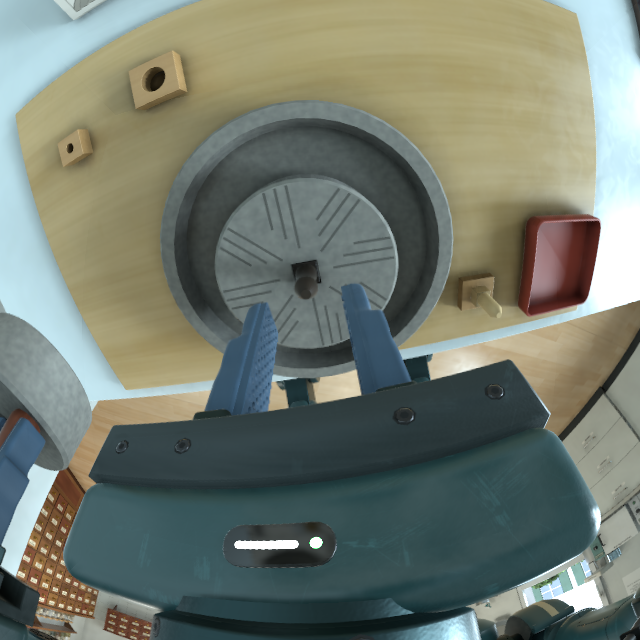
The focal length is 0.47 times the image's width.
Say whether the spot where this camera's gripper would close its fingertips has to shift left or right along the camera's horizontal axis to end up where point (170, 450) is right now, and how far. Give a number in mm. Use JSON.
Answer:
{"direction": "left", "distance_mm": 29}

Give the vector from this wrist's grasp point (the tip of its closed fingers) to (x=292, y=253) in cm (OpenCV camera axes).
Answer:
(-1.2, -3.8, 3.7)

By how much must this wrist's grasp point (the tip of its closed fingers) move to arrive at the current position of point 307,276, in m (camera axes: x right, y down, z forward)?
(-0.001, -0.021, 0.022)

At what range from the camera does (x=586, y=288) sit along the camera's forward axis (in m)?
0.269

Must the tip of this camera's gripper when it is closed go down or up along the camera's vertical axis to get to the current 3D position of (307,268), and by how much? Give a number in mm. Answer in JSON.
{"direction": "up", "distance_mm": 28}

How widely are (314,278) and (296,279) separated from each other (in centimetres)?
1.2

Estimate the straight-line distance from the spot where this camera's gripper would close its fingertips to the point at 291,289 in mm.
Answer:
54

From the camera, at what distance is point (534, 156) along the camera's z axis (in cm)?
21.1

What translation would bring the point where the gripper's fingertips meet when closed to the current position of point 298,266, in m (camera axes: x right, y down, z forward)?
(-0.008, -0.030, 0.042)

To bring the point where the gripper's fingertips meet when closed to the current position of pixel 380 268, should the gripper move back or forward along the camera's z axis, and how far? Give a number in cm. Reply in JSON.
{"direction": "forward", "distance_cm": 4.4}

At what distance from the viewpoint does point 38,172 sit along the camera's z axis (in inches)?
7.51

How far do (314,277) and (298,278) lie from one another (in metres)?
0.011

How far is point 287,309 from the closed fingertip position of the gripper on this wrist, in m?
0.060

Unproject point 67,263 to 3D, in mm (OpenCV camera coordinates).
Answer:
(-277, -62, 247)

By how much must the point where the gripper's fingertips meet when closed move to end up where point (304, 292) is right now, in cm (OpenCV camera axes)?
(-0.3, -1.1, 1.7)

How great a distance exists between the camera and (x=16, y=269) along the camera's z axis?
0.829 feet

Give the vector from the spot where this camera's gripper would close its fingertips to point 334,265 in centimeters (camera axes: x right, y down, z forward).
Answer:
(1.5, -3.1, 4.2)

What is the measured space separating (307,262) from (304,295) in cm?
3.3

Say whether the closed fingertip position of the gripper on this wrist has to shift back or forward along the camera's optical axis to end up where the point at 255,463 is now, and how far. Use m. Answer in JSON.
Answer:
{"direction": "back", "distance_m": 0.097}

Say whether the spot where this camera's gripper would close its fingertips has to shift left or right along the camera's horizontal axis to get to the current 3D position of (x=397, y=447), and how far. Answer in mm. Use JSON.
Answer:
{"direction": "right", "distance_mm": 20}
